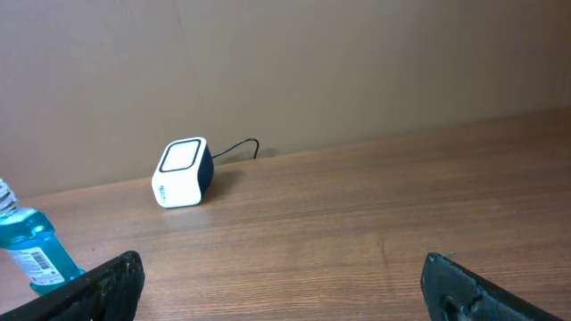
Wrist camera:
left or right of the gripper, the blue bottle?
Left
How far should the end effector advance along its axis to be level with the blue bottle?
6.8 in
